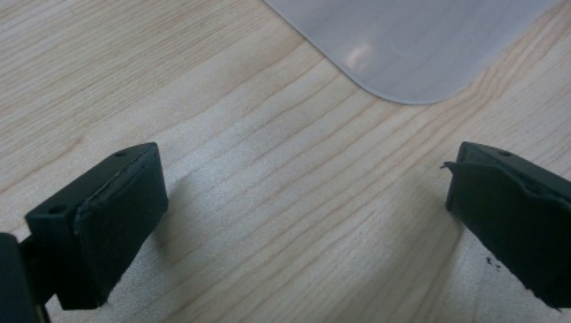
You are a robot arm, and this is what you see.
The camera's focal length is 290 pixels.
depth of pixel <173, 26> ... 12.5 cm.
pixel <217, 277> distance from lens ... 8.9 cm.
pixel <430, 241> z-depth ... 9.3 cm.
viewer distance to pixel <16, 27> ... 12.5 cm.
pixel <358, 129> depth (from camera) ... 10.7 cm.
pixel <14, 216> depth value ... 9.6 cm.
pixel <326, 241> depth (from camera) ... 9.3 cm.
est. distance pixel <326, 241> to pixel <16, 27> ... 15.6 cm.
